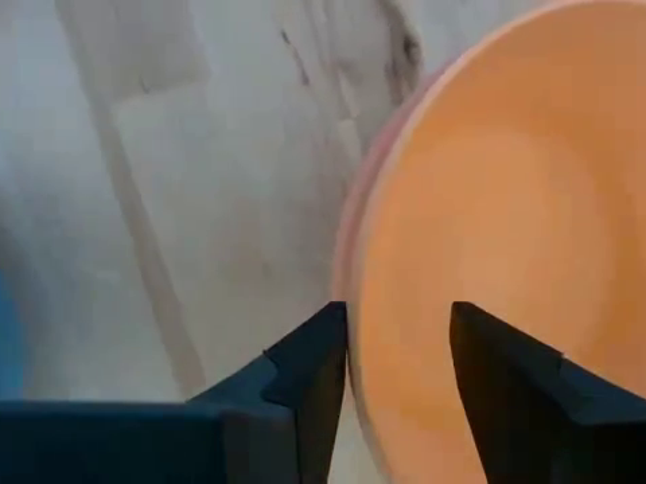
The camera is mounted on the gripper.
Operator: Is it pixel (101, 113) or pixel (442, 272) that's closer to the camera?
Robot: Pixel (442, 272) is nearer.
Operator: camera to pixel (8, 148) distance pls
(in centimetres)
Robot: It's roughly 18.2 cm from the lens.
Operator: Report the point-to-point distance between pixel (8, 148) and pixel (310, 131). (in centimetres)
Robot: Roughly 11.9 cm in a straight line.
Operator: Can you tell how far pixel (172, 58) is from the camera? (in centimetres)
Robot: About 18.3 cm.
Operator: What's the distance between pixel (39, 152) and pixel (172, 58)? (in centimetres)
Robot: ~6.5 cm
